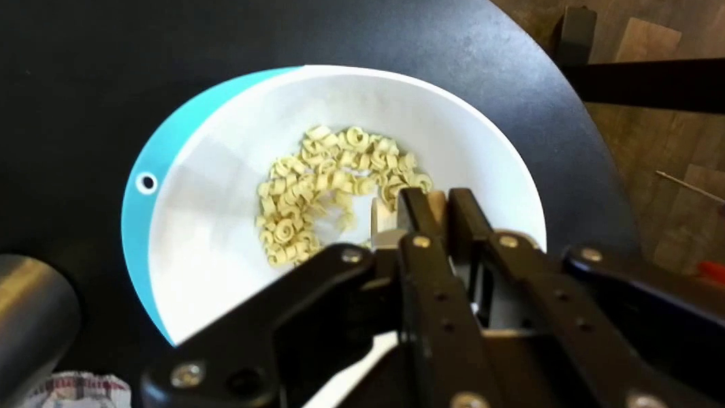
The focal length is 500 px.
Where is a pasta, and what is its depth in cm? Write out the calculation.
Pixel: (348, 163)
Opposite edges: (255, 224), (397, 144)
Size in the image = √((397 − 255)² + (224 − 144)²) = 163 px
True size ≈ 15.6 cm
Depth = focal length × true size / size in the image = 500 × 15.6 / 163 = 47.9 cm
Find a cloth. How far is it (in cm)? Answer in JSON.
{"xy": [78, 396], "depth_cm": 53.5}
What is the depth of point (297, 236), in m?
0.500
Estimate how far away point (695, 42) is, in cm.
129.3
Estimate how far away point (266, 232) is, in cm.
48.7
